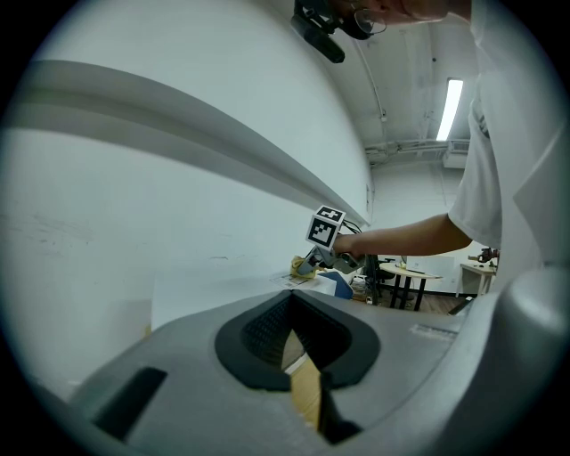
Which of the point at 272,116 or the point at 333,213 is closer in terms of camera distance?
the point at 333,213

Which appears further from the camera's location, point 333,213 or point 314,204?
point 314,204

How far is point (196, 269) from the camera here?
1.478ft

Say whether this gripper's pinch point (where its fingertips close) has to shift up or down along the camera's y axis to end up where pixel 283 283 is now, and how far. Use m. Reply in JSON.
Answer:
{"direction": "down", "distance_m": 0.102}

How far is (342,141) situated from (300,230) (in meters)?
1.19

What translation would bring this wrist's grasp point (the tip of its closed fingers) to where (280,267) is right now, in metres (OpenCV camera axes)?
(-0.043, 0.196, 0.690)

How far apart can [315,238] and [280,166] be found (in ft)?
1.96

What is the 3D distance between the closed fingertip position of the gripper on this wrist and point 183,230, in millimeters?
493

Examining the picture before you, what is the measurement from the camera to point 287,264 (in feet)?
2.76

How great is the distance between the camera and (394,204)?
9.052 feet

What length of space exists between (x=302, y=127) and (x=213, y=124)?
52.8 cm

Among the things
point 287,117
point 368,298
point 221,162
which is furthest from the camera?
point 368,298

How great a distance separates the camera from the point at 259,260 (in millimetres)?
680

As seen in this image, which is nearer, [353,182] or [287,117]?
[287,117]

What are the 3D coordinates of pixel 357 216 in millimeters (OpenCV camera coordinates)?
(1109, -157, 1965)

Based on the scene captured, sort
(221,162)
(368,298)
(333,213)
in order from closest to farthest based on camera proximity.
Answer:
1. (333,213)
2. (221,162)
3. (368,298)

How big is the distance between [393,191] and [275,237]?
11.577ft

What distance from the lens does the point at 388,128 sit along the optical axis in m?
1.86

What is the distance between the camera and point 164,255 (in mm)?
367

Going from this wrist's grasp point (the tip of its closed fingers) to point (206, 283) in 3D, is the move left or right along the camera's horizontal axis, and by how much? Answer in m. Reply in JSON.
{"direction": "left", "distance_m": 0.335}

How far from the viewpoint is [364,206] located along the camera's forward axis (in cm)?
214.3

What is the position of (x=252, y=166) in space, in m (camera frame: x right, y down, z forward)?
(-0.173, -0.307, 0.634)

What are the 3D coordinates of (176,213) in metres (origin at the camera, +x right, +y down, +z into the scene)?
(-0.390, -0.048, 0.400)

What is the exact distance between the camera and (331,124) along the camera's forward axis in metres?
1.10

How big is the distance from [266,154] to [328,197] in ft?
2.53

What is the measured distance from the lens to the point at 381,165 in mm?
3016

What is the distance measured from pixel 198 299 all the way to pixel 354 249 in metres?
0.58
